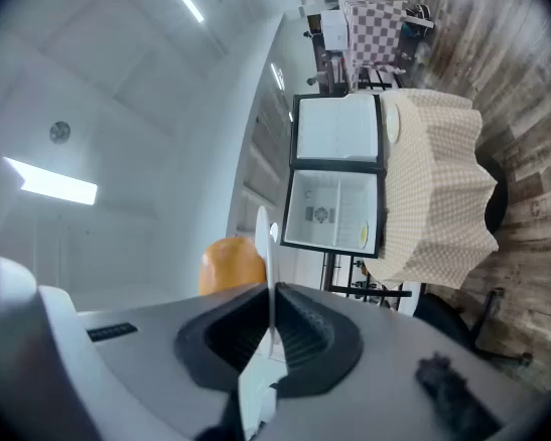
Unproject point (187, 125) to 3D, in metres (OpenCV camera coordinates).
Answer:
(-1.645, -1.747, 2.276)

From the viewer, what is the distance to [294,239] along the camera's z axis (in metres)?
0.838

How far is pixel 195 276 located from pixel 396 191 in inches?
86.83

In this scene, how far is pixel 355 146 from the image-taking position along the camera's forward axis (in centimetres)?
60.7

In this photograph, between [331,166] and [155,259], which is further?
[155,259]

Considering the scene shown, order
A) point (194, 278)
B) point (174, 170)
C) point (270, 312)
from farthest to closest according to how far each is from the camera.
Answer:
point (174, 170) → point (194, 278) → point (270, 312)

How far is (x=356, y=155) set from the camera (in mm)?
609

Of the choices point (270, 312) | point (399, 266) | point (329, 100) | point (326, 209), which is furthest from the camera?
point (326, 209)

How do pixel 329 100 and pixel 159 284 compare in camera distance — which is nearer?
pixel 329 100

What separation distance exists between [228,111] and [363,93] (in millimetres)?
2214

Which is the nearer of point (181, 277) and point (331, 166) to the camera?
point (331, 166)

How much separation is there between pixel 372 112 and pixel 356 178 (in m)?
0.347

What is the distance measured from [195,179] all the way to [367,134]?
2.163 m

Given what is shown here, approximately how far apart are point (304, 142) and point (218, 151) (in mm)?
1705

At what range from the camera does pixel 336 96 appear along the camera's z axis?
0.607 m

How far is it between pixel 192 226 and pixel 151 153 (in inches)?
56.79

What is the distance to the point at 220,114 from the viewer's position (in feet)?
6.808

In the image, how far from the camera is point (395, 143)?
493 millimetres

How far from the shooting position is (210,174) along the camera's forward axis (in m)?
1.946

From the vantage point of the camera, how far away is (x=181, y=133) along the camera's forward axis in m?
2.282

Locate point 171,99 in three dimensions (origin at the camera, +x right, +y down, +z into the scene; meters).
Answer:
(-1.869, -2.126, 1.897)

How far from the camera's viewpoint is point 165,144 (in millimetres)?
2100

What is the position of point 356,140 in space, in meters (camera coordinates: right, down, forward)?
(0.378, -0.367, 0.602)
